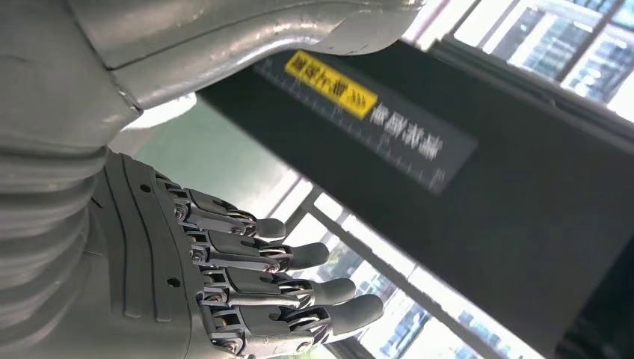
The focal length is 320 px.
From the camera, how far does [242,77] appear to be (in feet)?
1.064

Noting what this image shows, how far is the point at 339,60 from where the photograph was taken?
0.309 m
